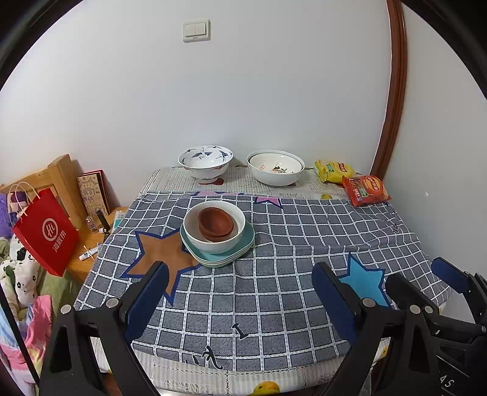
How broad is the plain white bowl at (190, 223)?

12.0cm

Which of the red snack packet at (364, 190) or the brown star is the shorter distance from the camera?

The brown star

What's the distance to the brown dish from the camera position?

38.1cm

